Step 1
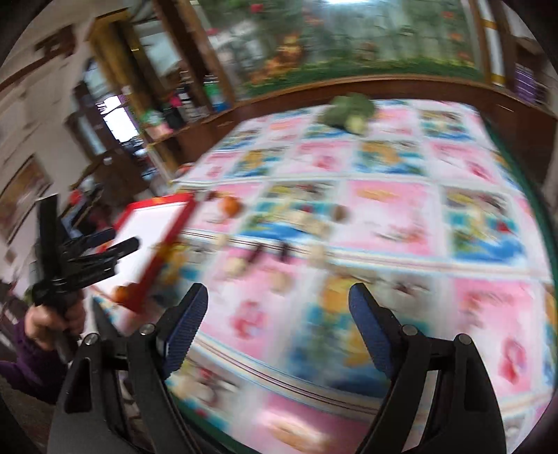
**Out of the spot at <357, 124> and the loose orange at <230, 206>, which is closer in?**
It's the loose orange at <230, 206>.

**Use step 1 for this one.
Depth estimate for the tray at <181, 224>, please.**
Close to 377 mm.

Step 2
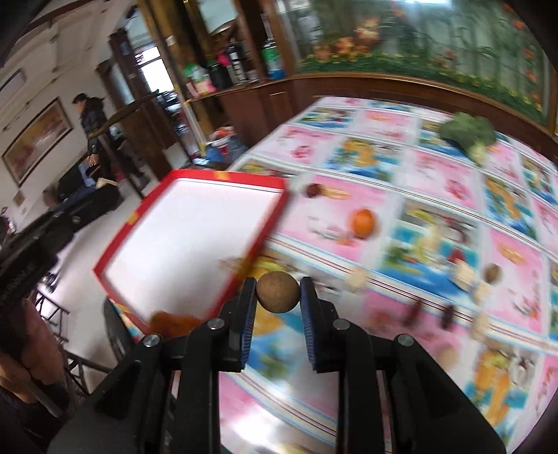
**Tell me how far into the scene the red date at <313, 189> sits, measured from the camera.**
About 300 mm from the camera.

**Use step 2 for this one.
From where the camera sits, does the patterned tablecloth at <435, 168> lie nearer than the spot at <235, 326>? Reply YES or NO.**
NO

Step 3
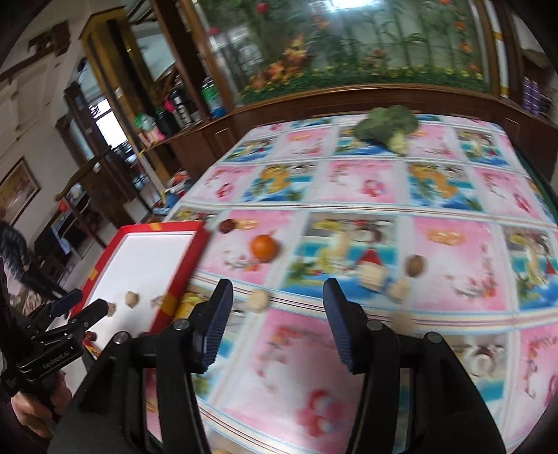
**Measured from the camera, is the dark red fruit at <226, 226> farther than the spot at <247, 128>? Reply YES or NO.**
NO

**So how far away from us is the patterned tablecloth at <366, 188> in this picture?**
The patterned tablecloth at <366, 188> sits about 306 mm away.

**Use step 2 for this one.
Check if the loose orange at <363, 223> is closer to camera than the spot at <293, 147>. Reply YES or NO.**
YES

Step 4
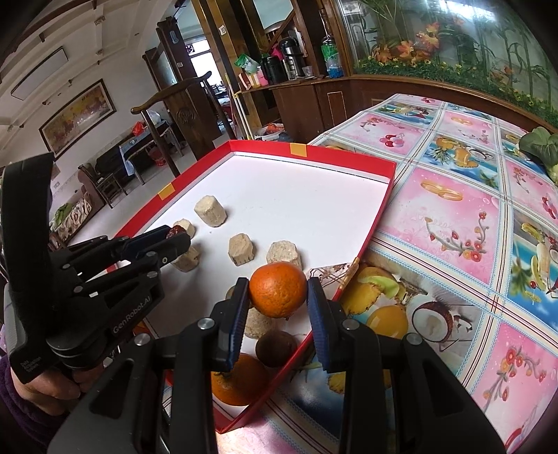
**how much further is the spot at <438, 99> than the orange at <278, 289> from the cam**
The spot at <438, 99> sits 635 mm further back.

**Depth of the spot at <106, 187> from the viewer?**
About 2925 mm from the camera.

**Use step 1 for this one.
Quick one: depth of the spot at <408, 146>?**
That's 336 mm.

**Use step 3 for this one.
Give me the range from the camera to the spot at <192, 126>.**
Looks like 1440 mm.

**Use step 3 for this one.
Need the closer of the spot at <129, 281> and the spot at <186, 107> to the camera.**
Closer: the spot at <129, 281>

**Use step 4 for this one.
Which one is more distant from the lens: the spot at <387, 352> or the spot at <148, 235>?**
Looks like the spot at <148, 235>.

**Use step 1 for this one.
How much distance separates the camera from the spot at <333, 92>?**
It's about 1071 mm away.

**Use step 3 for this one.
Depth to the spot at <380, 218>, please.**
Roughly 259 mm from the viewpoint.

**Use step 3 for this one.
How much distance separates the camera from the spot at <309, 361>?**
The spot at <309, 361> sits about 169 mm away.

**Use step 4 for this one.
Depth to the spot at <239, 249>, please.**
Somewhere near 175 mm.

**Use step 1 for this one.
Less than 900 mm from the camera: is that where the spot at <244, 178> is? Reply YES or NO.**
YES

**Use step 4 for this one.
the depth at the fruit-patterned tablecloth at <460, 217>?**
I'd estimate 155 mm.

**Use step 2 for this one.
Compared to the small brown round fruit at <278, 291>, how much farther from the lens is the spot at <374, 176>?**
196 mm behind.

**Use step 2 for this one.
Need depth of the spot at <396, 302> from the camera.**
Around 180 mm.

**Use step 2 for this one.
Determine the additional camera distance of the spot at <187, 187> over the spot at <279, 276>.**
That's about 272 mm.

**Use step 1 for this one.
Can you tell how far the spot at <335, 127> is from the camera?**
Approximately 477 mm.

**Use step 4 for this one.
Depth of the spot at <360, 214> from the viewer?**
About 189 mm.

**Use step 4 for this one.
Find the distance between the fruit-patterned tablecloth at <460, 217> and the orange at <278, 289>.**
About 194 mm apart.

